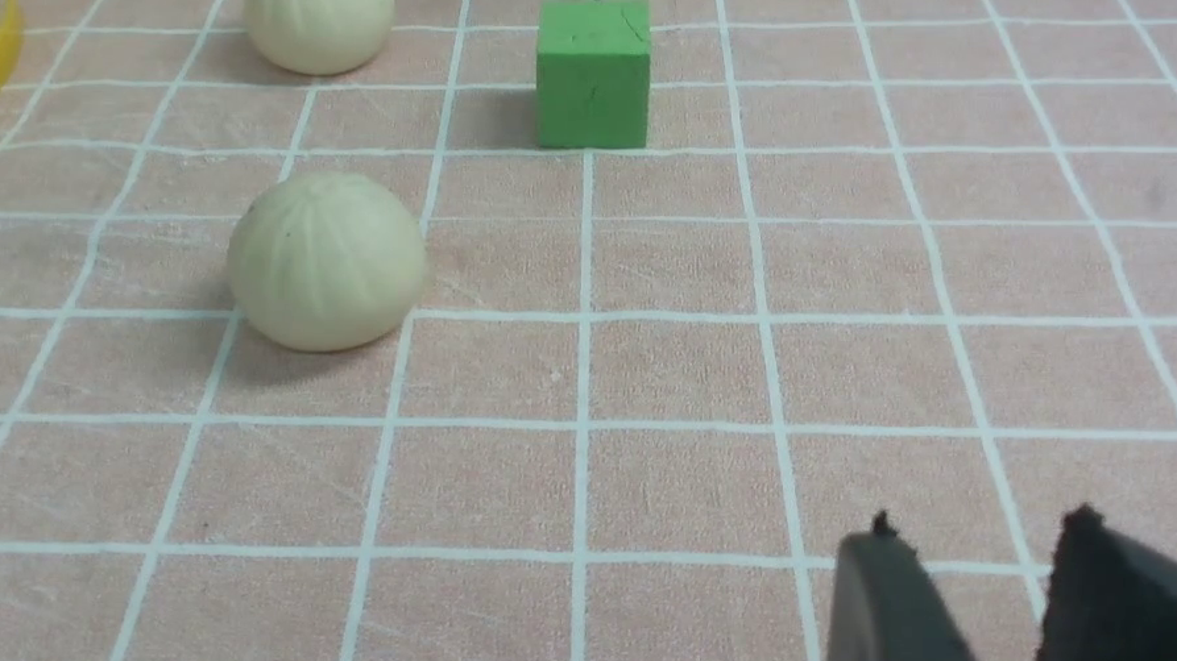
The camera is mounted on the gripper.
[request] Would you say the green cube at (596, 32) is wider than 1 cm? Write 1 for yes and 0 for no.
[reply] 1
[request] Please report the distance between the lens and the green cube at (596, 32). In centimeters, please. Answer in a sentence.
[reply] Along the camera's viewing axis, the green cube at (596, 32) is 38.5 cm out.
